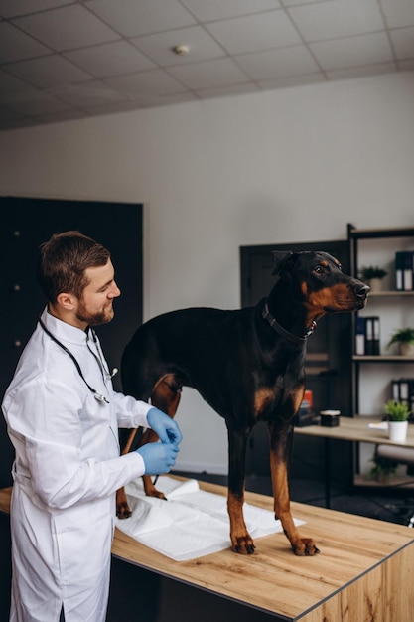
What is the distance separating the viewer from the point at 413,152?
193 inches

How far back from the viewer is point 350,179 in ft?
16.8

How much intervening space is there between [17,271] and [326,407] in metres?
2.72

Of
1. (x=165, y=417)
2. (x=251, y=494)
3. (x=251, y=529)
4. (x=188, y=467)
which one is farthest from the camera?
(x=188, y=467)

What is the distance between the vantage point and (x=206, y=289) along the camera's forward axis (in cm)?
558

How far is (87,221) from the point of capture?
5059 millimetres

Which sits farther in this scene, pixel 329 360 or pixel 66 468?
pixel 329 360

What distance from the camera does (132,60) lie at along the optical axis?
15.5 feet

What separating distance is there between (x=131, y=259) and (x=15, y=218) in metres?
1.06

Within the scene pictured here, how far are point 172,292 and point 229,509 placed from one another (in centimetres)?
395

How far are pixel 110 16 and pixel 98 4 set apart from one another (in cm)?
16

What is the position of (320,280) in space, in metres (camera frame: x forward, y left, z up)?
(1.68, -0.30, 0.08)

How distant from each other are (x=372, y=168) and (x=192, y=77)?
5.36ft

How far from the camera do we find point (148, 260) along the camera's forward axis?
5785 millimetres

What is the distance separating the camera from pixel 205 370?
2027mm

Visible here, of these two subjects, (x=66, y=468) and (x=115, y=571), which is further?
(x=115, y=571)

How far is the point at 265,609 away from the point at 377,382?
3735 mm

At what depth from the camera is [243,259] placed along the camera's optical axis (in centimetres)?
546

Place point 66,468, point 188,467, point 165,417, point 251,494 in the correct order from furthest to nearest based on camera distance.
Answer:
point 188,467 > point 251,494 > point 165,417 > point 66,468

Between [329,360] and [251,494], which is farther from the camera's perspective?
[329,360]

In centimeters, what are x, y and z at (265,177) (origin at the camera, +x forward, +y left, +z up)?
(540, -50, 115)

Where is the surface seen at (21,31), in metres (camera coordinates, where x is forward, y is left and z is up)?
(4.22, 1.25, 1.88)

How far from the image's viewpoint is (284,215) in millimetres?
5309
